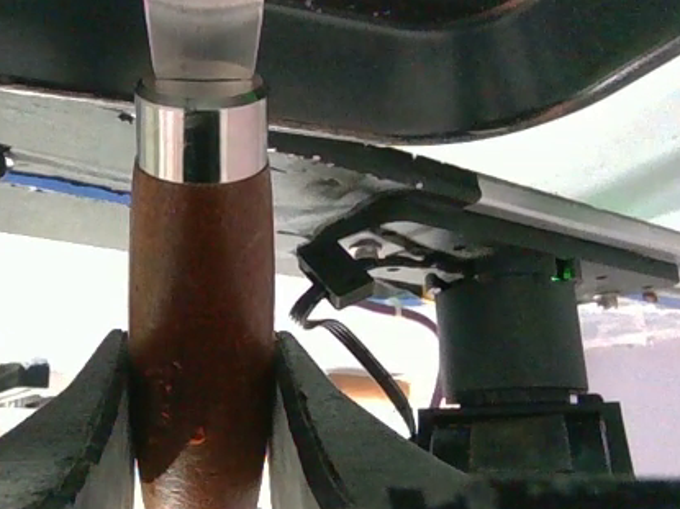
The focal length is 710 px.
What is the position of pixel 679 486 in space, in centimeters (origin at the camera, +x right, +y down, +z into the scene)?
(1.6, 1.1, 3.7)

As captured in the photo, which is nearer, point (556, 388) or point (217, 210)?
point (217, 210)

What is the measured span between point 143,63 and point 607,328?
47.3 centimetres

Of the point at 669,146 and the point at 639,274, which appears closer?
the point at 669,146

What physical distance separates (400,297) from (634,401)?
1.031ft

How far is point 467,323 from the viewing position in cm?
33.2

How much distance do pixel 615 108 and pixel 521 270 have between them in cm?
11.4

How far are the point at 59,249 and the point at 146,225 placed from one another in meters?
0.226

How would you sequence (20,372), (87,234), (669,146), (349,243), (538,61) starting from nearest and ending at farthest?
(538,61)
(669,146)
(87,234)
(349,243)
(20,372)

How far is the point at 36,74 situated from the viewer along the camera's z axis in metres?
0.142

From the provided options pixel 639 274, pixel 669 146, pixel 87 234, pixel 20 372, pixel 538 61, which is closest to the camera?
pixel 538 61

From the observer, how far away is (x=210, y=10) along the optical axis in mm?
98

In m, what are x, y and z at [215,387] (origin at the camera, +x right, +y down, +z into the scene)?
(-0.021, 0.022, 0.117)

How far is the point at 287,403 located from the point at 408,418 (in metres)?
0.248

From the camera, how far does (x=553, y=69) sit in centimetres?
16.5

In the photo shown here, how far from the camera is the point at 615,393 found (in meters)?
0.653

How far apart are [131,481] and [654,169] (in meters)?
0.234

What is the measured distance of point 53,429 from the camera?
0.282 feet

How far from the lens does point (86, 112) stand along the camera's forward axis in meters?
0.197

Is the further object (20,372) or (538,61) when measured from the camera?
(20,372)

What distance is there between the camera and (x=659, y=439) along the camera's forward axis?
619 mm

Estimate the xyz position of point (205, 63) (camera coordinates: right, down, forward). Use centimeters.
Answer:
(-2.0, -2.9, 10.3)

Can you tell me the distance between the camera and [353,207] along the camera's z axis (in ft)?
0.954
